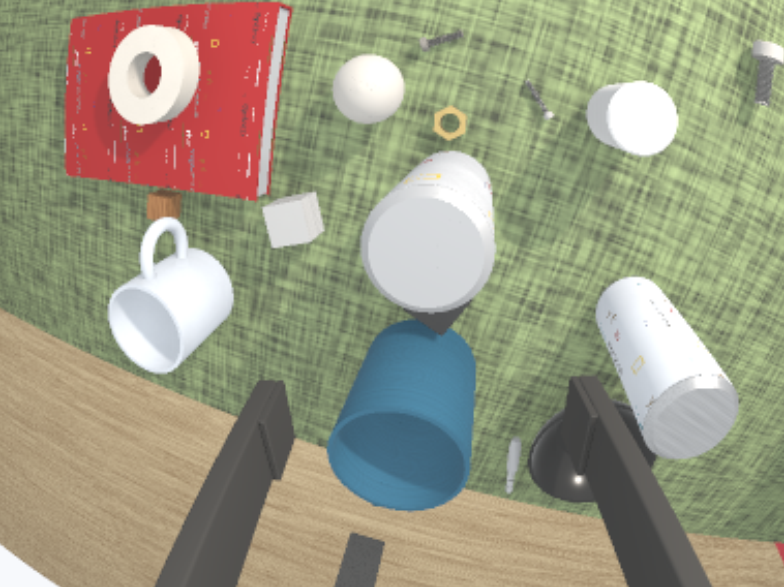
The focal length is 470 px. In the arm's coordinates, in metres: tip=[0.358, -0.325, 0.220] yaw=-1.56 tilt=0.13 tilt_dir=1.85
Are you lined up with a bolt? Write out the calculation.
Bolt: pixel (439, 40)
Where the gripper would land: (460, 239)
Error right in the picture ≈ -0.012 m
Error up in the picture ≈ 0.130 m
Picture right, in the arm's axes = (cos(yaw), sin(yaw)) = (cos(-1.56), sin(-1.56)) = (0.011, -1.000)
Picture up, in the arm's axes = (-sin(yaw), cos(yaw)) = (1.000, 0.011)
Move = error right × picture right + error up × picture up = -0.012 × (0.011, -1.000) + 0.130 × (1.000, 0.011) = (0.130, 0.013) m
Goal = tip + move = (0.358, -0.325) + (0.130, 0.013) = (0.488, -0.312) m
Distance to move = √(0.130² + 0.013²) = 0.131 m
Lined up (within 0.02 m)? 0.131 ≥ 0.02, so no
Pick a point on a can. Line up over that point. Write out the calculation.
Can: pixel (433, 234)
Where the gripper would land: (460, 239)
Error right in the picture ≈ -0.004 m
Error up in the picture ≈ 0.041 m
Picture right, in the arm's axes = (cos(yaw), sin(yaw)) = (cos(-1.56), sin(-1.56)) = (0.011, -1.000)
Picture up, in the arm's axes = (-sin(yaw), cos(yaw)) = (1.000, 0.011)
Move = error right × picture right + error up × picture up = -0.004 × (0.011, -1.000) + 0.041 × (1.000, 0.011) = (0.041, 0.004) m
Goal = tip + move = (0.358, -0.325) + (0.041, 0.004) = (0.399, -0.321) m
Distance to move = √(0.041² + 0.004²) = 0.041 m
Lined up already (within 0.02 m)? 0.041 ≥ 0.02, so no
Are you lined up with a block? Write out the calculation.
Block: pixel (292, 220)
Where the gripper would land: (460, 239)
Error right in the picture ≈ -0.106 m
Error up in the picture ≈ 0.020 m
Picture right, in the arm's axes = (cos(yaw), sin(yaw)) = (cos(-1.56), sin(-1.56)) = (0.011, -1.000)
Picture up, in the arm's axes = (-sin(yaw), cos(yaw)) = (1.000, 0.011)
Move = error right × picture right + error up × picture up = -0.106 × (0.011, -1.000) + 0.020 × (1.000, 0.011) = (0.019, 0.106) m
Goal = tip + move = (0.358, -0.325) + (0.019, 0.106) = (0.377, -0.219) m
Distance to move = √(0.019² + 0.106²) = 0.108 m
Lined up (within 0.02 m)? 0.108 ≥ 0.02, so no
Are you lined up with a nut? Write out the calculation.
Nut: pixel (441, 131)
Where the gripper would land: (460, 239)
Error right in the picture ≈ -0.011 m
Error up in the picture ≈ 0.073 m
Picture right, in the arm's axes = (cos(yaw), sin(yaw)) = (cos(-1.56), sin(-1.56)) = (0.011, -1.000)
Picture up, in the arm's axes = (-sin(yaw), cos(yaw)) = (1.000, 0.011)
Move = error right × picture right + error up × picture up = -0.011 × (0.011, -1.000) + 0.073 × (1.000, 0.011) = (0.073, 0.012) m
Goal = tip + move = (0.358, -0.325) + (0.073, 0.012) = (0.431, -0.313) m
Distance to move = √(0.073² + 0.012²) = 0.074 m
Lined up (within 0.02 m)? 0.074 ≥ 0.02, so no
